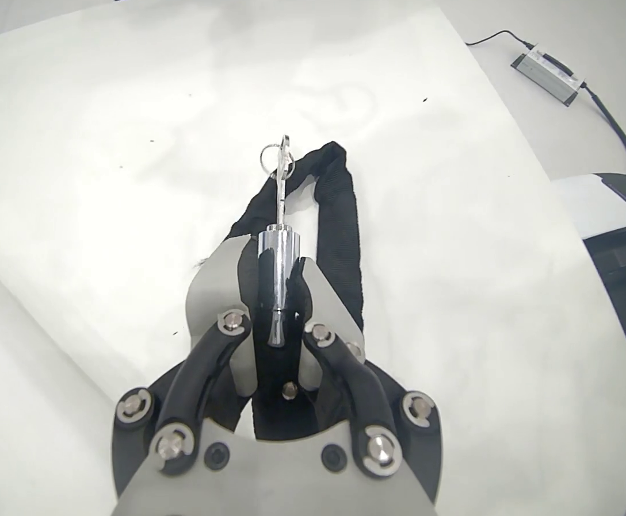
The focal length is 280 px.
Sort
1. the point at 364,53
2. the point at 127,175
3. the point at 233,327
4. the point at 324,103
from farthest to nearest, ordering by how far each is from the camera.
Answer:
the point at 364,53 → the point at 324,103 → the point at 127,175 → the point at 233,327

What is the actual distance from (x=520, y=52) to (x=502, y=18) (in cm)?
24.1

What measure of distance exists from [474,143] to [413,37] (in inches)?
5.78

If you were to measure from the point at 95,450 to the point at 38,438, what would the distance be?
0.037 meters

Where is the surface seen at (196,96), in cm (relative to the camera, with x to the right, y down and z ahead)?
(-11.3, -15.9, 25.5)

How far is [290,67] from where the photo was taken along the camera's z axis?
0.907 feet

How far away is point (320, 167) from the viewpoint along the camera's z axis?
0.224 meters

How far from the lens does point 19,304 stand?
175 millimetres

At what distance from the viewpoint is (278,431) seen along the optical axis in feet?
0.346

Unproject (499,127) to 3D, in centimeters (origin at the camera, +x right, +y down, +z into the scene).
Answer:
(17.5, -12.2, 27.3)

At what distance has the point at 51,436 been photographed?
0.128 meters

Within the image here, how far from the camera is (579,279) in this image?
23.0 cm

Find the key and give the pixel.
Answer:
(281, 184)

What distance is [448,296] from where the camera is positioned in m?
0.215

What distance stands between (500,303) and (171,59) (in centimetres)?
38.0

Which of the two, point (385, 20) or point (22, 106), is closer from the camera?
point (22, 106)

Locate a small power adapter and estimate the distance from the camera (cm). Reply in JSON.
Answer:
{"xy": [546, 70], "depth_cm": 115.9}

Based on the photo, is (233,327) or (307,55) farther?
(307,55)

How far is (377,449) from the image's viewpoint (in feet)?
0.191
